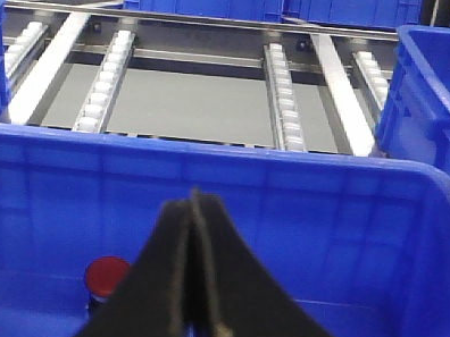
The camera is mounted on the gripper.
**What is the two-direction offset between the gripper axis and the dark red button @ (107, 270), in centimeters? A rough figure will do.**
Left: 6 cm; down: 23 cm.

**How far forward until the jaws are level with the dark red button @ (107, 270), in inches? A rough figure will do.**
11 in.

